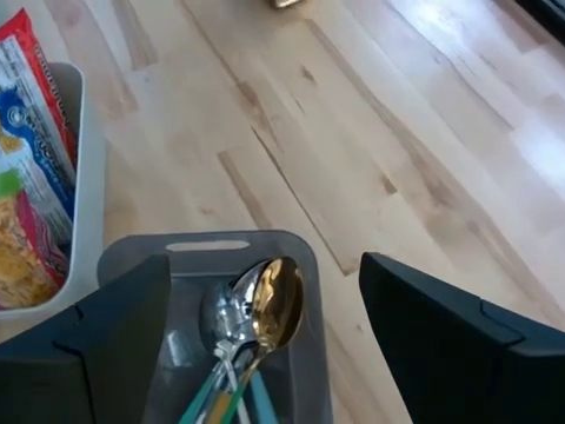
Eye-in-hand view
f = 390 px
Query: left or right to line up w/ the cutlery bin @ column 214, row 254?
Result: left
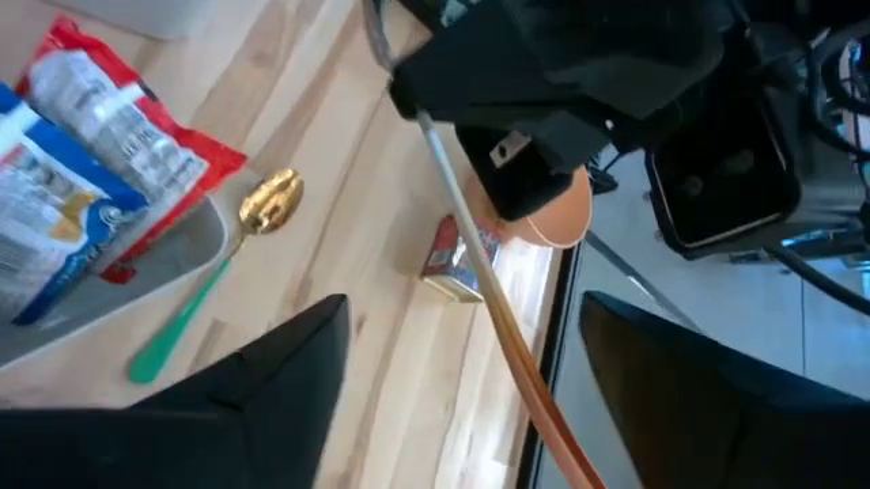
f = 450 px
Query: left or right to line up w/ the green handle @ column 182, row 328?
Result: left
